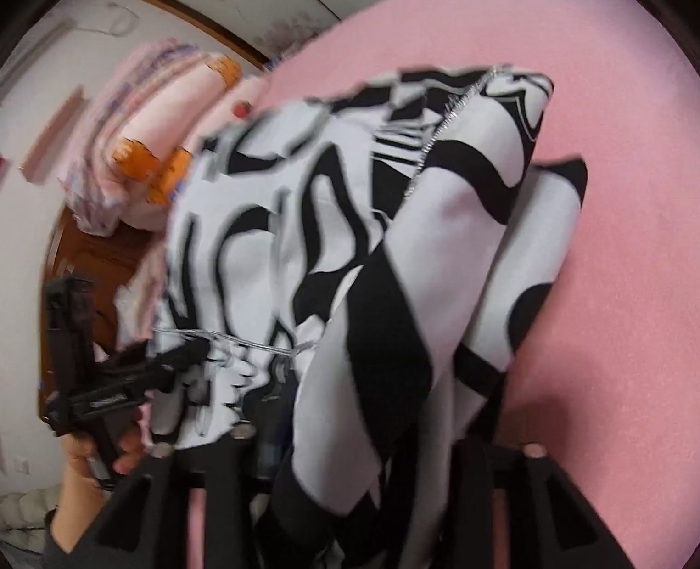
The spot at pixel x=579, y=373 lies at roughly 9.3 centimetres from the camera.
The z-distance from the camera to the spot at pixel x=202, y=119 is 66.6 centimetres.
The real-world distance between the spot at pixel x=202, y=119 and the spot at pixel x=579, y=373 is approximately 97.1 centimetres.
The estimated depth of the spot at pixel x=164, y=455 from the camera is 5.7 centimetres.
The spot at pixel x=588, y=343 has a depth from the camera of 9.6 centimetres.
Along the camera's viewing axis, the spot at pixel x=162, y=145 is 57.6 centimetres out.
